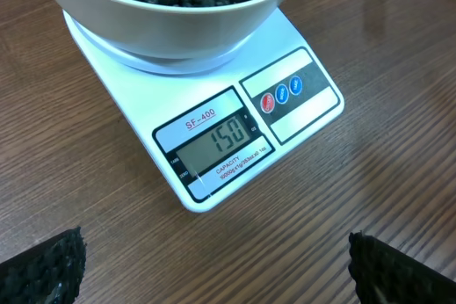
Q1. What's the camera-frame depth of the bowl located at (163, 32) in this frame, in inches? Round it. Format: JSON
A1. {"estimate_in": 5}

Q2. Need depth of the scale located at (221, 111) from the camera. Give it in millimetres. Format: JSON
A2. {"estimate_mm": 199}

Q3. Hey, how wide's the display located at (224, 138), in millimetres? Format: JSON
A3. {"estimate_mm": 21}

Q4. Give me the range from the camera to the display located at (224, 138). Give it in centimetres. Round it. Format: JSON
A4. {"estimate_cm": 20}

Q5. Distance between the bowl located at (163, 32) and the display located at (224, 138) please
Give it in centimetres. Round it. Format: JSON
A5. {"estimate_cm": 8}

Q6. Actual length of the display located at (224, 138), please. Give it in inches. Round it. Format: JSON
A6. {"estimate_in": 2}

